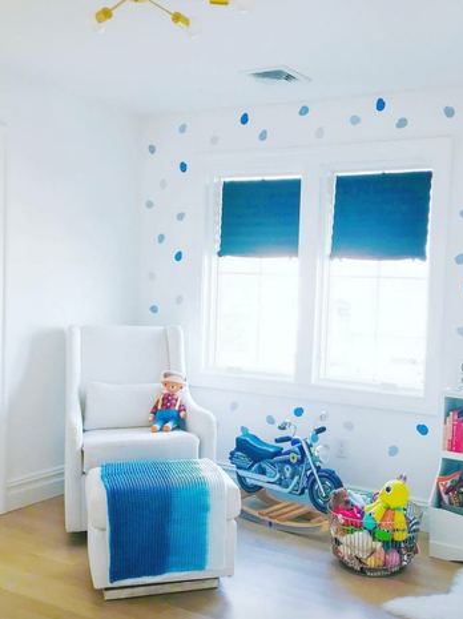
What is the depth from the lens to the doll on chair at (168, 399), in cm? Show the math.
Edge pixels: (168, 370), (168, 432)
Actual size across the line of sight ≈ 33.7 cm
Size in pixels = 432 − 370 = 62 px
Focal length ≈ 660 px
Depth = focal length × actual size / size in pixels = 660 × 33.7 / 62 = 358.7 cm
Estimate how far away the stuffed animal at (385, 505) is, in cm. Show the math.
Edge pixels: (401, 475), (401, 541)
Actual size across the line of sight ≈ 30.2 cm
Size in pixels = 541 − 475 = 66 px
Depth = focal length × actual size / size in pixels = 660 × 30.2 / 66 = 302.0 cm
